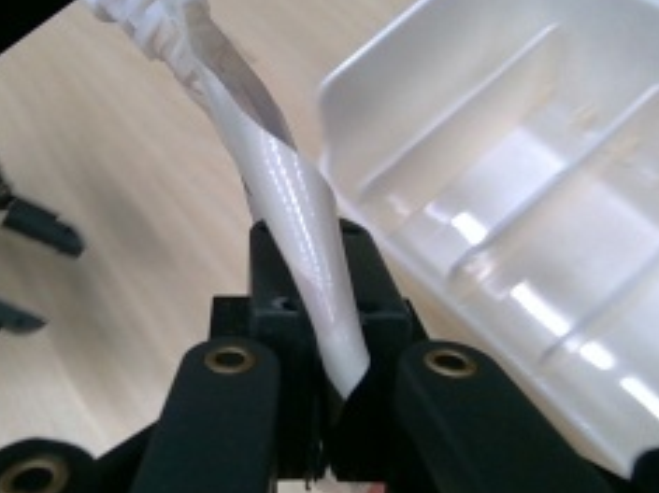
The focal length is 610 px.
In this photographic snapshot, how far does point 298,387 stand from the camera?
0.265ft

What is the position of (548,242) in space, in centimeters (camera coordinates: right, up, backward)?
(10.6, 0.3, -31.9)

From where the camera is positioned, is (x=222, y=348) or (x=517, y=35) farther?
(x=517, y=35)

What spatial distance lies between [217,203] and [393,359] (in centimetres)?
29.0

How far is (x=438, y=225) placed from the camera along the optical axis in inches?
12.98

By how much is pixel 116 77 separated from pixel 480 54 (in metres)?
0.24

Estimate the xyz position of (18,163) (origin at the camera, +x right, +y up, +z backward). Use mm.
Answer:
(-215, 57, -394)

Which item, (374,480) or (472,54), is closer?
(374,480)

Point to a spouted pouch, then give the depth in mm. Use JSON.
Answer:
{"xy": [281, 180], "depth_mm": 86}

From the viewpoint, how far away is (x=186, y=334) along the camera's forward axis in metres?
0.33

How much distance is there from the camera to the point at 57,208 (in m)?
0.37

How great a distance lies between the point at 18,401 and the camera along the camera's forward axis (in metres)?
0.33

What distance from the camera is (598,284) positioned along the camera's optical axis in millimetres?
308

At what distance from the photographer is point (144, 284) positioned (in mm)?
343

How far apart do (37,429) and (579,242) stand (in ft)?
0.97

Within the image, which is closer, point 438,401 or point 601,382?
point 438,401

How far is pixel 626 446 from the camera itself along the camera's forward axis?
0.28 meters
